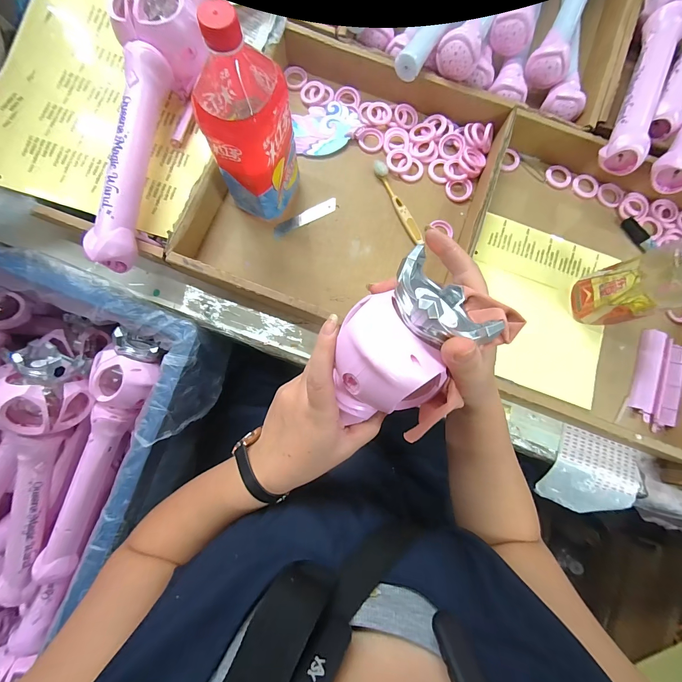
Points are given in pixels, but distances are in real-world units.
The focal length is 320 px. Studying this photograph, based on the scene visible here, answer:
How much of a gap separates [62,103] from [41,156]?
0.075 meters

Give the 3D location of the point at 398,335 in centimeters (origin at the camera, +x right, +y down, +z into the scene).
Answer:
(3.6, -0.3, 20.0)

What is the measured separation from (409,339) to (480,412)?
117 millimetres

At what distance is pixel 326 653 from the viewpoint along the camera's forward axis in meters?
0.174

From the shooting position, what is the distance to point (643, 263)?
1.144 ft

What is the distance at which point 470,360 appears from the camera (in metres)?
0.195

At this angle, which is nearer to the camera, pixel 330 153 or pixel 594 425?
pixel 594 425

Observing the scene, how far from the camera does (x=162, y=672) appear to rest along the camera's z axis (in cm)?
16.2

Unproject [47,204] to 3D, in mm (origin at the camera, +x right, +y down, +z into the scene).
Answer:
(-357, -166, 391)

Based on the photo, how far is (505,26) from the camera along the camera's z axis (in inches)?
17.06

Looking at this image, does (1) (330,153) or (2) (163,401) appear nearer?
(2) (163,401)

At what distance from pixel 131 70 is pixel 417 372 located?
0.472 m

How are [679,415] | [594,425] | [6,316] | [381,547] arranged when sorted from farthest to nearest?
[6,316], [679,415], [594,425], [381,547]

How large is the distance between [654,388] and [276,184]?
21.69 inches

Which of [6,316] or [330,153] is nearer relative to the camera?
[330,153]

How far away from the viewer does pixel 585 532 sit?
0.814 metres

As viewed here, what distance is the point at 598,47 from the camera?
19.21 inches

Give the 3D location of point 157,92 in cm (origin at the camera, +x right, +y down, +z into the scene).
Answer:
(-22.0, -29.7, 38.5)

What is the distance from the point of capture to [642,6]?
462mm

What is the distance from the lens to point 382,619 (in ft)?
0.677

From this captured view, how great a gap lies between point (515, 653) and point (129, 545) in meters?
0.323

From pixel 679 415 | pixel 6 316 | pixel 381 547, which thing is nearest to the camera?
pixel 381 547

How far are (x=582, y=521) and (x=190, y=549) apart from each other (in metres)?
0.966
